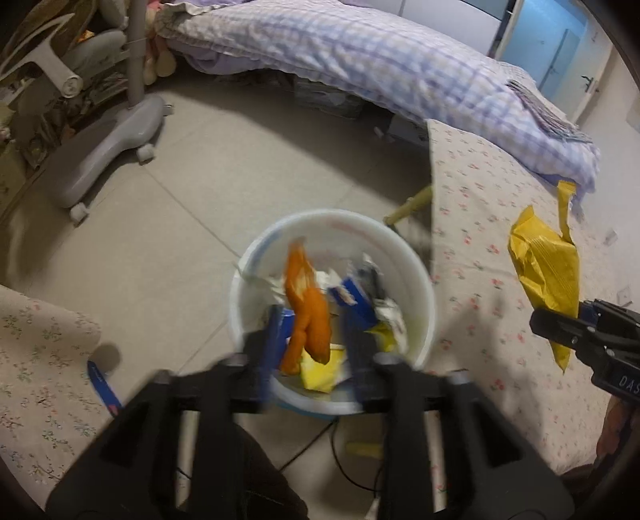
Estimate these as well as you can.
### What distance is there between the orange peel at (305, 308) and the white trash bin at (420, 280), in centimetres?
15 cm

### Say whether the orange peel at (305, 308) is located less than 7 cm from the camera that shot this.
no

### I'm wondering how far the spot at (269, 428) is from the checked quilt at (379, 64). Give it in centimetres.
81 cm

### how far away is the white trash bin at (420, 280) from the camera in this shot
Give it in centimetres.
22 cm

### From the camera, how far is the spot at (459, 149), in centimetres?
33 cm

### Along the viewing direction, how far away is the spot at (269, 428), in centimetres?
38 cm

